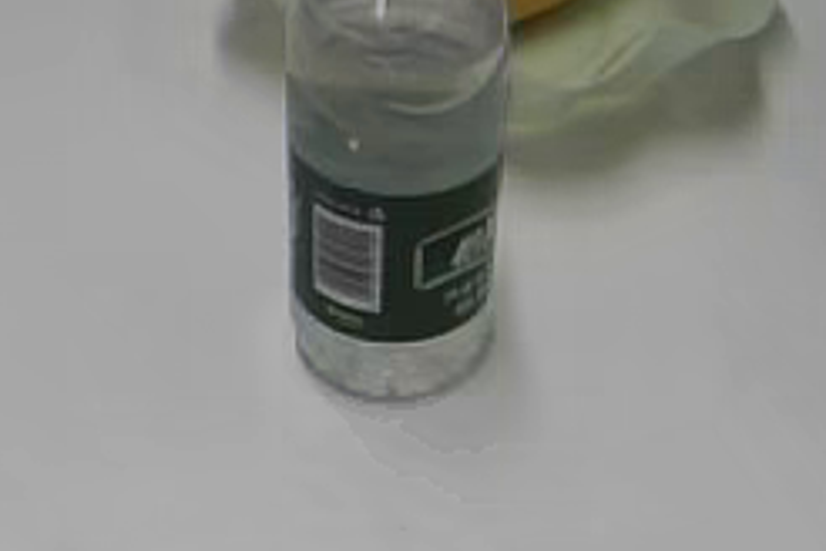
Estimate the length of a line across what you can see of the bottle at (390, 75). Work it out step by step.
Real size: about 5.2 cm
Endpoints: (290, 75), (505, 75)
Size in pixels = 505 - 290 = 215 px
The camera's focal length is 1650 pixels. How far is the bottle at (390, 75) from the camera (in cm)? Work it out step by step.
Depth = focal length * real size / size in pixels = 1650 * 5.2 / 215 = 39.9 cm
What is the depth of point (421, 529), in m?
0.436
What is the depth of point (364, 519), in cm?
43.7
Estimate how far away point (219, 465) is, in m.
0.447
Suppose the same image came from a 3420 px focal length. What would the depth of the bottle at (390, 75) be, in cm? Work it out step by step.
Depth = focal length * real size / size in pixels = 3420 * 5.2 / 215 = 82.7 cm
